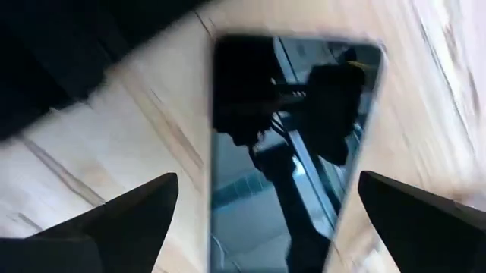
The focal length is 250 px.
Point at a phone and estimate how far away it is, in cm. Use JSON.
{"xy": [294, 83], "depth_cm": 11.0}
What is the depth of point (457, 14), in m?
0.101
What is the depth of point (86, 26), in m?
0.098
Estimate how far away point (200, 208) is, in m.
0.136
